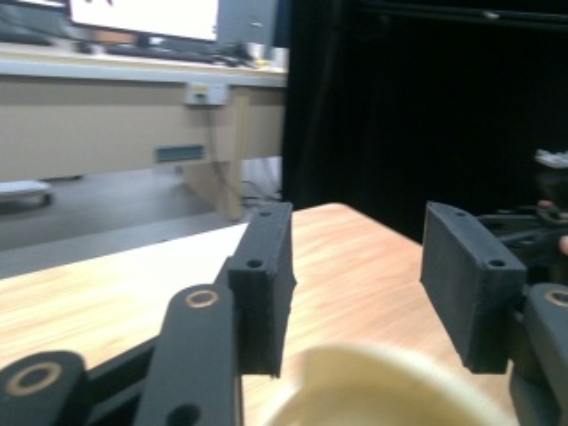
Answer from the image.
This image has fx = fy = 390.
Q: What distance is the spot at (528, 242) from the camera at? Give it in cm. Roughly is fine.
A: approx. 30 centimeters
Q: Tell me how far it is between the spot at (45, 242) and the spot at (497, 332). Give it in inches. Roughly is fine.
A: approx. 72 inches
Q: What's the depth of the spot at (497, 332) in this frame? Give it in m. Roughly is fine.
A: approx. 0.07 meters
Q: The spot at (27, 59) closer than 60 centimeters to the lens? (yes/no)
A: no
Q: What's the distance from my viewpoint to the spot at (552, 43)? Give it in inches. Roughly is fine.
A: approx. 40 inches
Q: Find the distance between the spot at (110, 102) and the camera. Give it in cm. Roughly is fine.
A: approx. 144 centimeters
